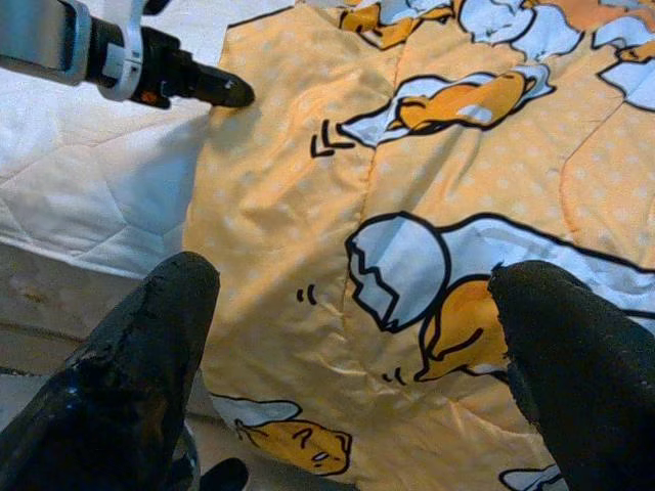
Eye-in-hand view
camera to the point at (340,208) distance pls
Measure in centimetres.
~34.8 centimetres
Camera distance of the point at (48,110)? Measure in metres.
~0.450 metres
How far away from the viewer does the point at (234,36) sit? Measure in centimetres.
~40.4 centimetres
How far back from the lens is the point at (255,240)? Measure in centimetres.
~36.8 centimetres
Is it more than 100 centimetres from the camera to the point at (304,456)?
no
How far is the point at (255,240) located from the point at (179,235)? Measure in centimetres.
~9.0 centimetres
